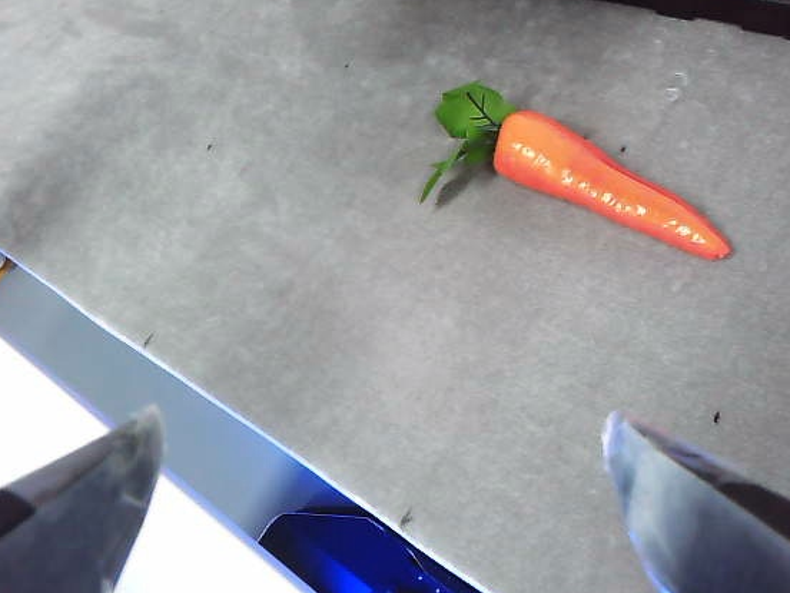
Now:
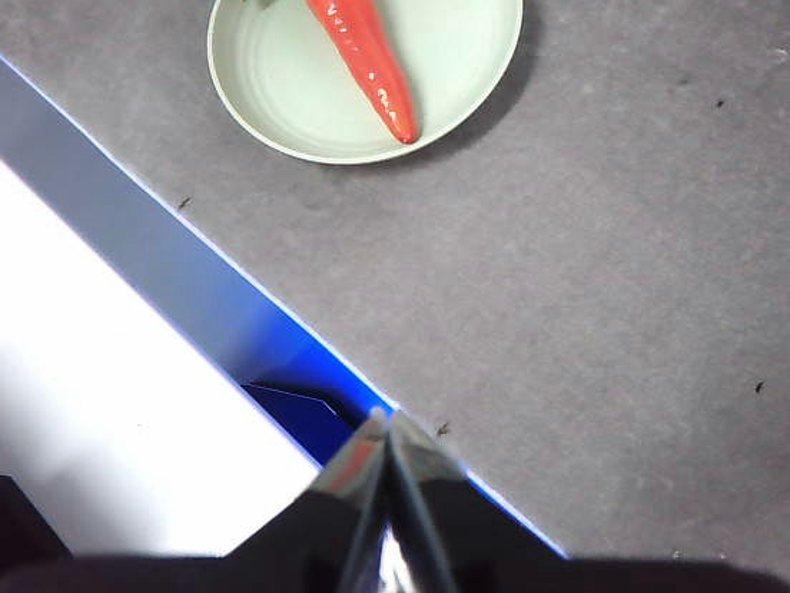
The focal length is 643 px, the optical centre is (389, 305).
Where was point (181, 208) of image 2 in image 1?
[146, 345]
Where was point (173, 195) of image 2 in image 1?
[139, 334]
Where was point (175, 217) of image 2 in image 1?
[145, 356]
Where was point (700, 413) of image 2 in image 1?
hidden
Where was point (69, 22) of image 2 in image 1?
[46, 202]
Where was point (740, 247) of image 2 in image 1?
[668, 279]
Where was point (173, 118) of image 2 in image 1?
[137, 265]
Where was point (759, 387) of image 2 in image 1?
[716, 416]
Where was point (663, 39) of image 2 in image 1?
[559, 104]
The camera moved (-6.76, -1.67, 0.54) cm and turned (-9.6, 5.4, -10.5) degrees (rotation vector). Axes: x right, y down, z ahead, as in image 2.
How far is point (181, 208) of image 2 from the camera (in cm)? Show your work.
Same point in image 1: (146, 345)
Lens distortion: small
Without the rotation = (146, 345) rotated by (9.6, -5.4, 10.5) degrees = (78, 184)
Parallax in x = 78 − 181 = -103 px
Pixels from centre = 78 − 389 = -311 px
Depth = (focal length × move right − pixels from centre × move ahead) / parallax = (643 × (-6.76) − (-311) × 0.54) / (-103) = (-4346.68 − (-167.94)) / (-103) = -4178.74 / (-103) = 40.6 cm
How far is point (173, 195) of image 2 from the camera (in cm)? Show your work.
Same point in image 1: (139, 334)
Lens distortion: small
Without the rotation = (139, 334) rotated by (9.6, -5.4, 10.5) degrees = (72, 171)
Parallax in x = 72 − 173 = -101 px
Pixels from centre = 72 − 389 = -317 px
Depth = (focal length × move right − pixels from centre × move ahead) / parallax = (643 × (-6.76) − (-317) × 0.54) / (-101) = (-4346.68 − (-171.18)) / (-101) = -4175.5 / (-101) = 41.3 cm
